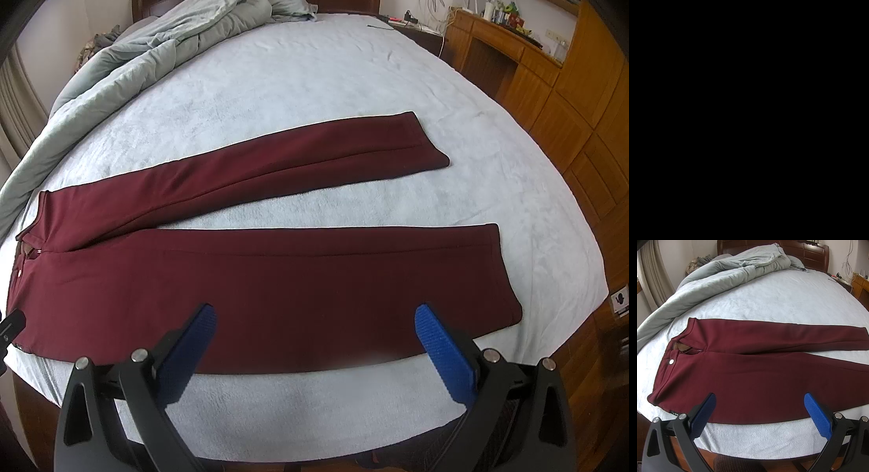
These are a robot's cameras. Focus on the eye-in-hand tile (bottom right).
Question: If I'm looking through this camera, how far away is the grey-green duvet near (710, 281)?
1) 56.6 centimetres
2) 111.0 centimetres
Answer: 1) 56.6 centimetres

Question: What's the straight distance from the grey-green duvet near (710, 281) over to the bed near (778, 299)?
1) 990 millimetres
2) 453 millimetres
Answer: 2) 453 millimetres

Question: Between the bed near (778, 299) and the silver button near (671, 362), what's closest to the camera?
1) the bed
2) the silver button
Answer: 2) the silver button

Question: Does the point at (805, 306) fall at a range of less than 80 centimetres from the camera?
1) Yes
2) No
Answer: 1) Yes

